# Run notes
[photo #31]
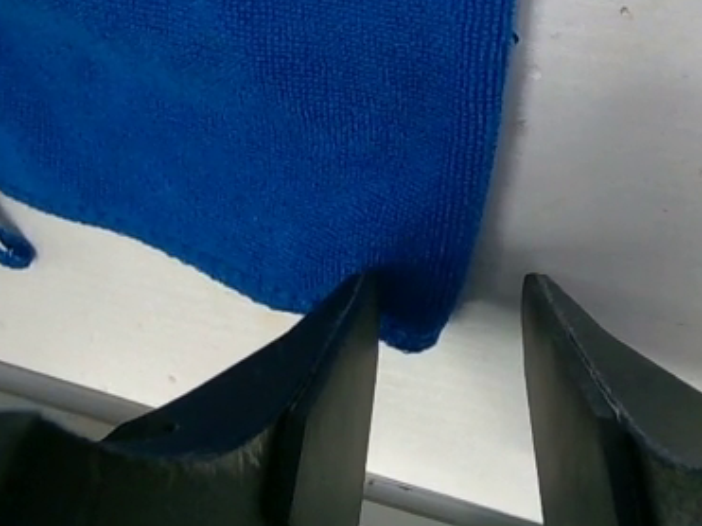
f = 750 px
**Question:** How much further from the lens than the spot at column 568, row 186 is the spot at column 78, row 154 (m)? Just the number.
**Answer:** 0.04

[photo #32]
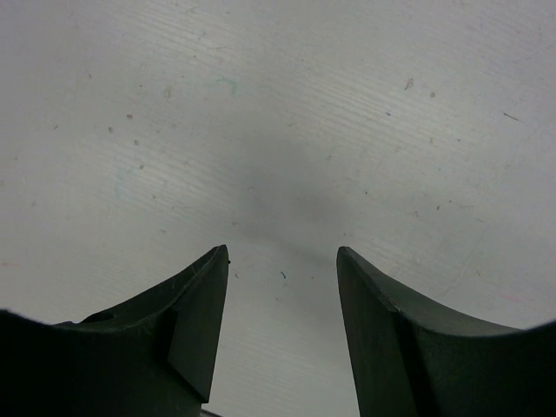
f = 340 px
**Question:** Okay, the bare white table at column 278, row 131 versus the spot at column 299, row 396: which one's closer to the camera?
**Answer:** bare white table at column 278, row 131

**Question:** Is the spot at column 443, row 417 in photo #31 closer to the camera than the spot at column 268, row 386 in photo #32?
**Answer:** yes

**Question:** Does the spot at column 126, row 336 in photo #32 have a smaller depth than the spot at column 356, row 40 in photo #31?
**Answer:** yes

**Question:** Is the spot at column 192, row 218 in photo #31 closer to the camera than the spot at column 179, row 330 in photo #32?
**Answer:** no

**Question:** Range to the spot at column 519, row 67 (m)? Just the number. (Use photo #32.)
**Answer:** 0.19

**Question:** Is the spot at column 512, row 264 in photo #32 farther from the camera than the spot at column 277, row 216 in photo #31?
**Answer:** yes

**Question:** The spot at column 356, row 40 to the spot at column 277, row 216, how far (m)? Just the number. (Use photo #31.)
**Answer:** 0.05

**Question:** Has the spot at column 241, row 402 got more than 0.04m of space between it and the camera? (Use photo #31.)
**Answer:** yes

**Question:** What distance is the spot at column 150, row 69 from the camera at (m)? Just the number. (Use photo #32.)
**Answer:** 0.21

